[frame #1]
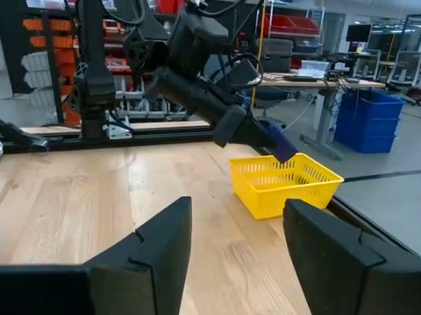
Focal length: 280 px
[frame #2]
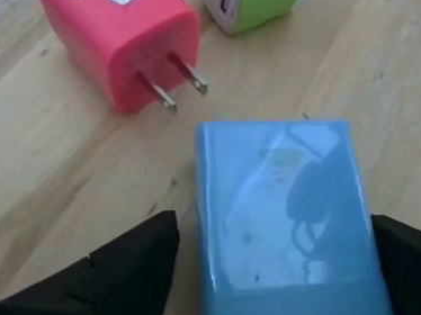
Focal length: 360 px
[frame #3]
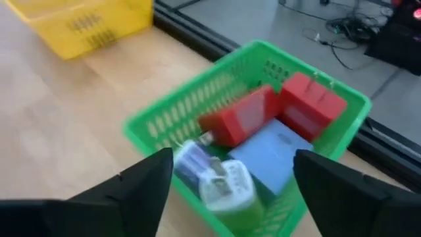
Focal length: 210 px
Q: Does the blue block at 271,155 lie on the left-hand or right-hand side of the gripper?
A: right
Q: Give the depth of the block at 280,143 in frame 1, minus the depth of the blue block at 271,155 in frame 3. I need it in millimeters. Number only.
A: 296
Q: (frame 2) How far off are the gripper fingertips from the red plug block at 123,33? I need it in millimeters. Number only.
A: 68
